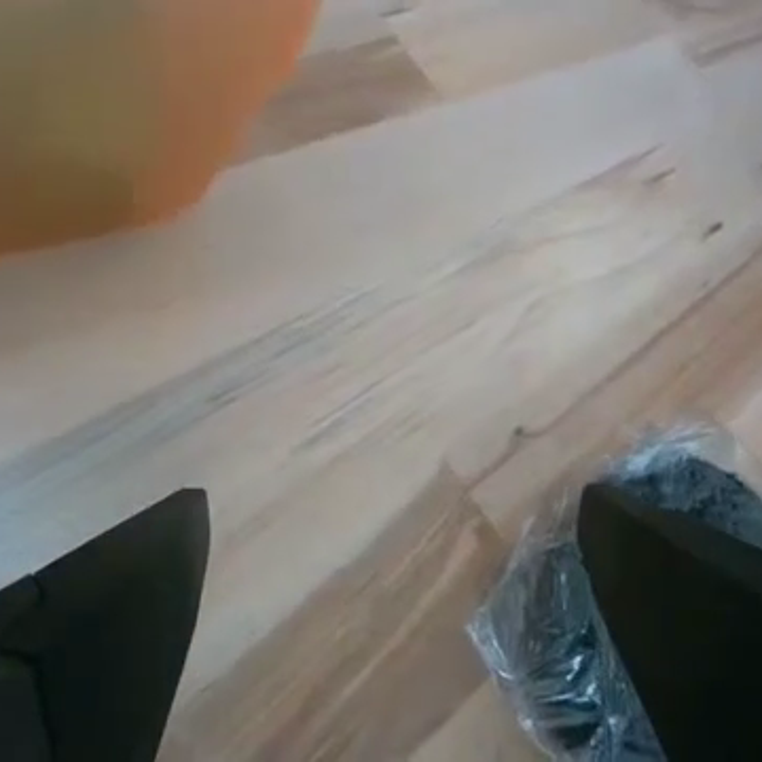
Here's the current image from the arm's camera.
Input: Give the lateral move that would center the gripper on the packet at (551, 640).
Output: It's 0.036 metres to the right.
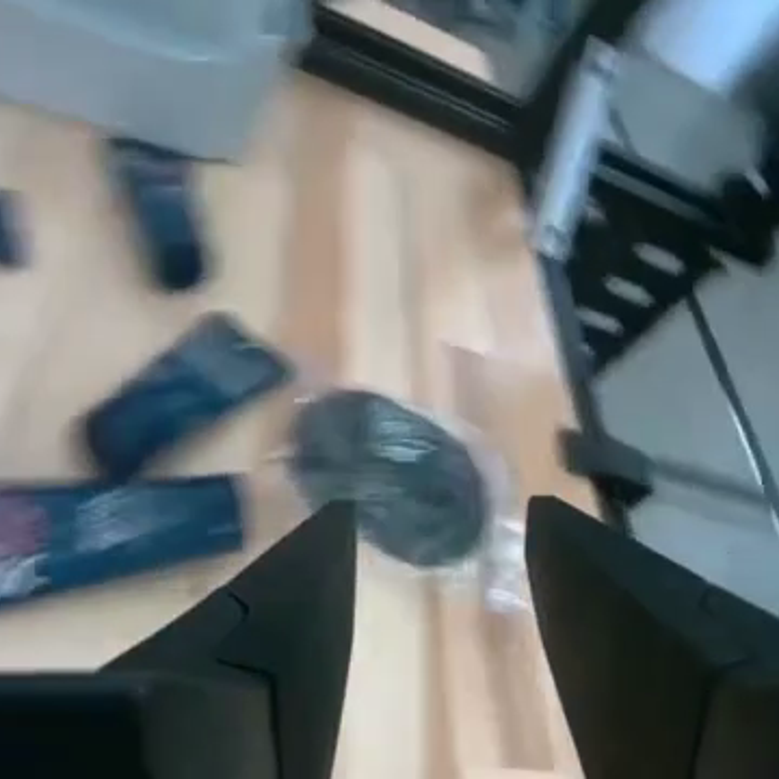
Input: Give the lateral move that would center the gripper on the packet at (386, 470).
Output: It's 0.011 metres to the left.
